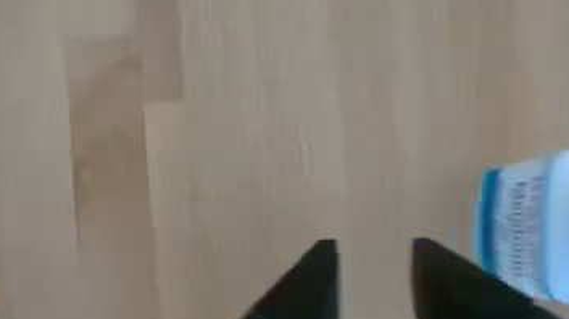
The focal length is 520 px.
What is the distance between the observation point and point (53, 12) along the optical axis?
0.362 m

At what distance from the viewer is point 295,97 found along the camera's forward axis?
21.0 cm

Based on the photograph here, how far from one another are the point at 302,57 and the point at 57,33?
0.220 meters

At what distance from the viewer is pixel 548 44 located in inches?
8.58

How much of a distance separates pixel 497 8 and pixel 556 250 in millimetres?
118

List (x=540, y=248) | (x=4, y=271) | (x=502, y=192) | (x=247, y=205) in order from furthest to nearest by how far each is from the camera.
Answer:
(x=4, y=271), (x=247, y=205), (x=502, y=192), (x=540, y=248)

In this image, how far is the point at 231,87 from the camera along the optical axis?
0.209 metres

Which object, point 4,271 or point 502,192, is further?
point 4,271

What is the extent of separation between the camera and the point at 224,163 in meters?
0.205

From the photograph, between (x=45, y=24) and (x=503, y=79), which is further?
(x=45, y=24)

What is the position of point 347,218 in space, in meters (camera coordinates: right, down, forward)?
(0.025, 0.023, 0.205)

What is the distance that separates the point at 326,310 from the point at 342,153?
13.6 centimetres

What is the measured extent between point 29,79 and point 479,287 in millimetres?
346

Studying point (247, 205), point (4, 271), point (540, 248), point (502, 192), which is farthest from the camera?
point (4, 271)

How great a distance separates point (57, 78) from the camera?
1.167 feet

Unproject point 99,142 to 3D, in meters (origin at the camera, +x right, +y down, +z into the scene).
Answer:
(-0.120, -0.011, 0.351)

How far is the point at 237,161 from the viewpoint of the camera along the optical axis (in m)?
0.206

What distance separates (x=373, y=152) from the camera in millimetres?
209

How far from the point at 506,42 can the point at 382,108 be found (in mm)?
63

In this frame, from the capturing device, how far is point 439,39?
8.52 inches

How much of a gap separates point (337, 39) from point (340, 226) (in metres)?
0.076

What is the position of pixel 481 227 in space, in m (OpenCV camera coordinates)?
(0.075, 0.026, 0.192)
